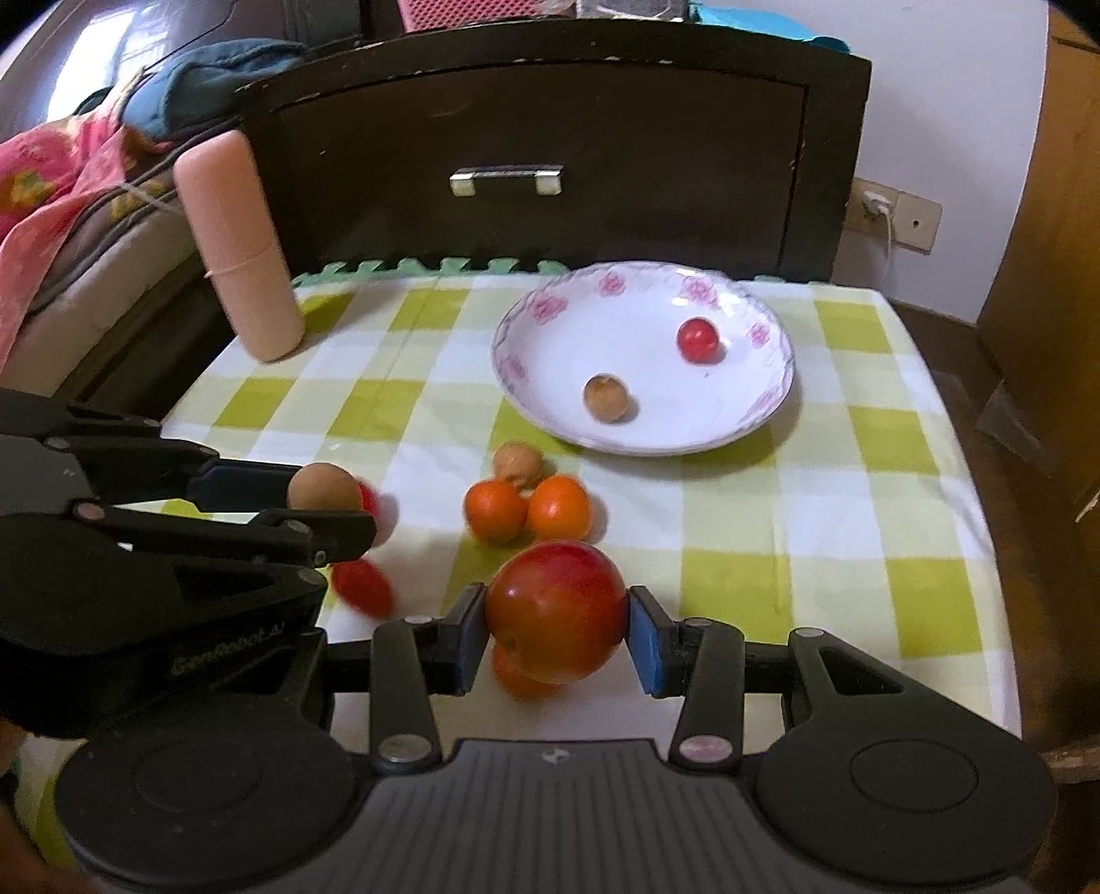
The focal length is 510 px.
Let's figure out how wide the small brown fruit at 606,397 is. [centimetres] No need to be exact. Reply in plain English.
The width across the small brown fruit at 606,397 works out to 3 centimetres.
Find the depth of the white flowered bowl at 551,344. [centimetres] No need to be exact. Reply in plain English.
The z-distance from the camera to the white flowered bowl at 551,344 is 34 centimetres.
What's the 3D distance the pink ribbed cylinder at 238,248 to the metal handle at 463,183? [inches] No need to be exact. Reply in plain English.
Going straight from the pink ribbed cylinder at 238,248 to the metal handle at 463,183 covers 7 inches.
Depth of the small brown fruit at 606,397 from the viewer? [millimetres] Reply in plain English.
The distance between the lens and the small brown fruit at 606,397 is 280 millimetres.
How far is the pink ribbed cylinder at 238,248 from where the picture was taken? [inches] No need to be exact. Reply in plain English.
The range from the camera to the pink ribbed cylinder at 238,248 is 11 inches.
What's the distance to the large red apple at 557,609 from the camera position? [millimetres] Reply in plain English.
The large red apple at 557,609 has a depth from the camera of 123 millimetres.
